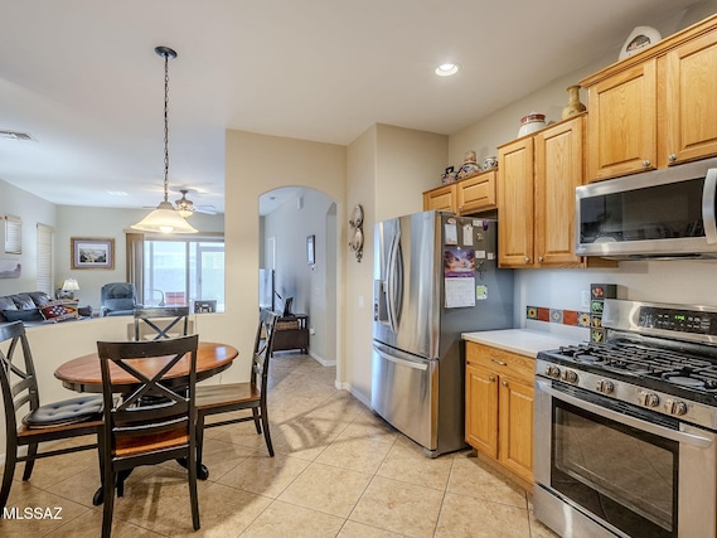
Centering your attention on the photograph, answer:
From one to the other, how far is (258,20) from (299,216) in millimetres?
4508

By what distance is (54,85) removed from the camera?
2.83m

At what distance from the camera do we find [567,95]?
2.67 meters

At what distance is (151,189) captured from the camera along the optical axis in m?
6.55

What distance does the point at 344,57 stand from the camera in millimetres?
2456

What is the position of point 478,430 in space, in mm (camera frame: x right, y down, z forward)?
(831, 1123, 2594)

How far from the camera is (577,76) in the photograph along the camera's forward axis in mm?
2591

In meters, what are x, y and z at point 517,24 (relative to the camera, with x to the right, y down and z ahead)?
(0.91, -1.40, 2.14)

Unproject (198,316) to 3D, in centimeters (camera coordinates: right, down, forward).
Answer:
(-154, 46, 355)

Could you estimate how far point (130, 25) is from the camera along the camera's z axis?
2127 millimetres

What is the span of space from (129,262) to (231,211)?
6.28m

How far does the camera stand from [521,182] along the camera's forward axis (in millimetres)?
2589

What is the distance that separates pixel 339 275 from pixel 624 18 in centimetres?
309

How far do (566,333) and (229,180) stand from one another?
3.22m

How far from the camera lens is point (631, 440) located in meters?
1.59

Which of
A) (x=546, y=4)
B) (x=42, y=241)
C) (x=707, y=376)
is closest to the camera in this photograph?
(x=707, y=376)

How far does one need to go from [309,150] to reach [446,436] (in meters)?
3.09

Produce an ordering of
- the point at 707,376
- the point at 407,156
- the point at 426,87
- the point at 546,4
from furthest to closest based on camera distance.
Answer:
the point at 407,156
the point at 426,87
the point at 546,4
the point at 707,376

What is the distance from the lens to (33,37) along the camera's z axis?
2.23m

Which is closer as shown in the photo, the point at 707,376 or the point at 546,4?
the point at 707,376

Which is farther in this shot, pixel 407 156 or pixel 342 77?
pixel 407 156

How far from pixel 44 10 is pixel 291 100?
1.58 m

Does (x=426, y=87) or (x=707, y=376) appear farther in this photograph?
(x=426, y=87)
